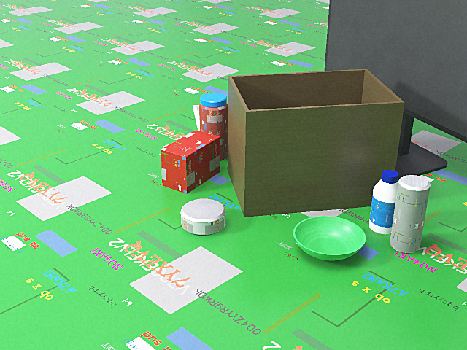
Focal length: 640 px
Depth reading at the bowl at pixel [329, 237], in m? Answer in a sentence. From where the picture was taken, the bowl at pixel [329, 237] is about 1.2 m away.
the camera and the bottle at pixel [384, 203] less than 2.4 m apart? Yes.
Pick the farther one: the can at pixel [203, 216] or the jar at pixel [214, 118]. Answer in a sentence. Measured from the camera, the farther of the can at pixel [203, 216] and the jar at pixel [214, 118] is the jar.
